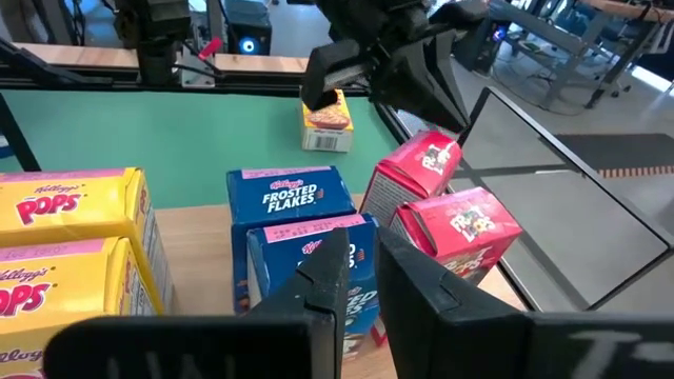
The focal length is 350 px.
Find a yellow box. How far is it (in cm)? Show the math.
Pixel: (326, 122)
Endpoints: (302, 121), (351, 121)
Apparent size = 351 - 302 = 49 px
Physical size ~ 7.2 cm
Distance from the camera = focal length * physical size / apparent size = 350 * 7.2 / 49 = 51.4 cm
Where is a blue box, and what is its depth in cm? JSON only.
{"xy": [281, 245], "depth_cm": 17.0}
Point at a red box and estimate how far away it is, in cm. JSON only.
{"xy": [413, 174], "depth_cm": 23.1}
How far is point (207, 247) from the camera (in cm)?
30.7
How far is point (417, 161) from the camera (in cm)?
24.0
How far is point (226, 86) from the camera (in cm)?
57.6
